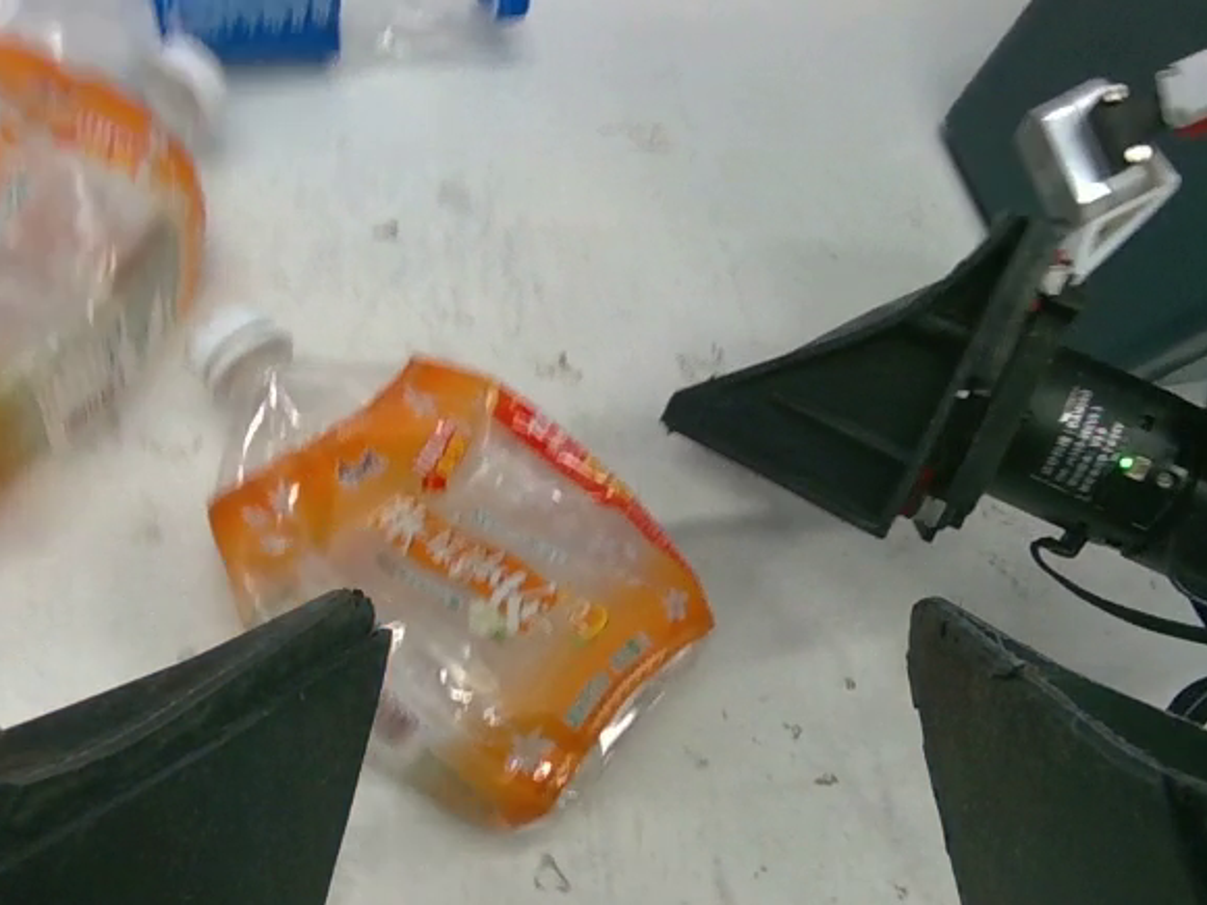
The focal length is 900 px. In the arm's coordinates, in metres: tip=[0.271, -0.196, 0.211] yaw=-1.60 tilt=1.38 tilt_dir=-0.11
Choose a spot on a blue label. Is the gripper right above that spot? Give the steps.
Blue label: at (291, 42)
Going straight down, the gripper lands at: (464, 764)
Error right in the image: about -0.105 m
Error up in the image: about 0.290 m
Image right, in the arm's axes = (cos(yaw), sin(yaw)) = (cos(-1.60), sin(-1.60)) = (-0.029, -1.000)
Image up, in the arm's axes = (-sin(yaw), cos(yaw)) = (1.000, -0.029)
Move = error right * image right + error up * image up = -0.105 * (-0.029, -1.000) + 0.290 * (1.000, -0.029) = (0.293, 0.097) m
New position = tip + move = (0.271, -0.196) + (0.293, 0.097) = (0.564, -0.099) m
Length of the move = sqrt(0.293^2 + 0.097^2) = 0.309 m
Lined up (within 0.02 m)? 0.309 >= 0.02, so no
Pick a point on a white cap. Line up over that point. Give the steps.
White cap: at (237, 331)
Going straight down, the gripper lands at: (464, 764)
Error right in the image: about -0.097 m
Error up in the image: about 0.161 m
Image right, in the arm's axes = (cos(yaw), sin(yaw)) = (cos(-1.60), sin(-1.60)) = (-0.029, -1.000)
Image up, in the arm's axes = (-sin(yaw), cos(yaw)) = (1.000, -0.029)
Move = error right * image right + error up * image up = -0.097 * (-0.029, -1.000) + 0.161 * (1.000, -0.029) = (0.164, 0.092) m
New position = tip + move = (0.271, -0.196) + (0.164, 0.092) = (0.435, -0.104) m
Length of the move = sqrt(0.164^2 + 0.092^2) = 0.188 m
Already lined up (within 0.02 m)? 0.188 >= 0.02, so no
